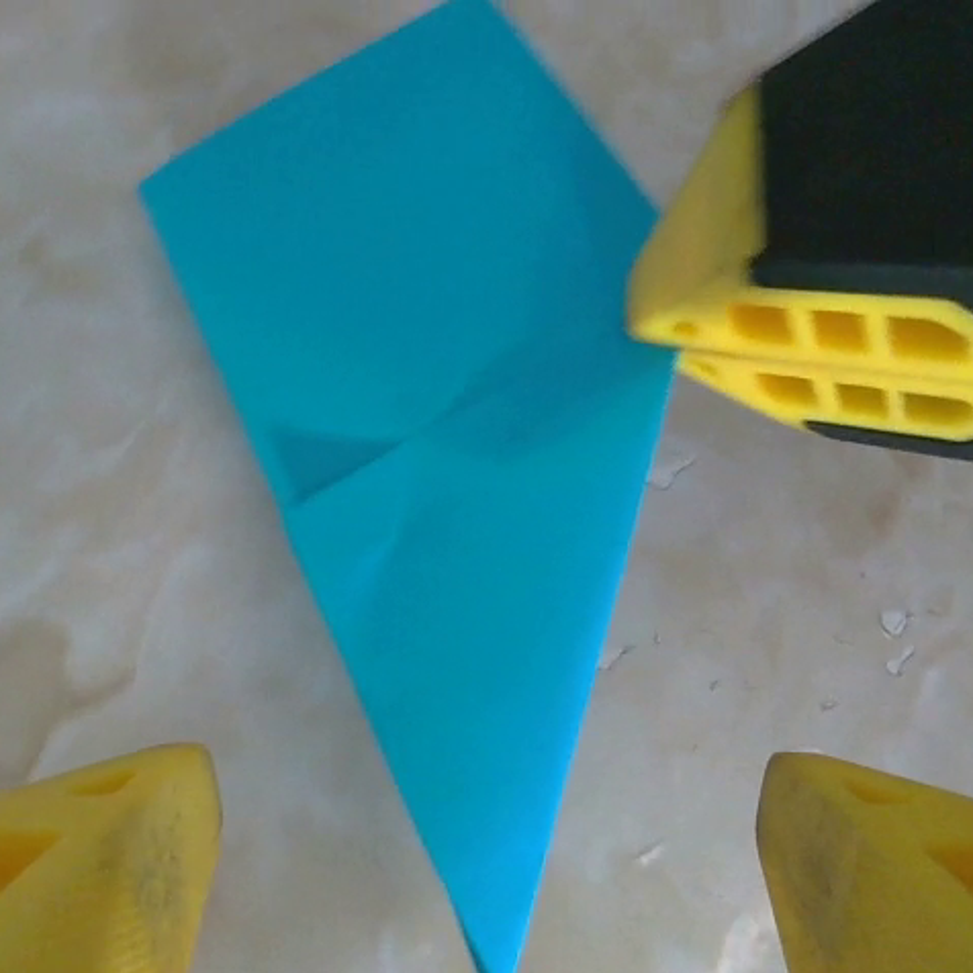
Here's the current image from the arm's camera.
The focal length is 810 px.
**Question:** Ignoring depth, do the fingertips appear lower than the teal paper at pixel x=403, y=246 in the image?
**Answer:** Yep

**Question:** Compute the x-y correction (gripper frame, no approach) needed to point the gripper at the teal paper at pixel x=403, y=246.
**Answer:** 0.7 in to the left; 1.8 in up

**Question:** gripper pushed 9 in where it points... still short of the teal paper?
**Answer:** Nope

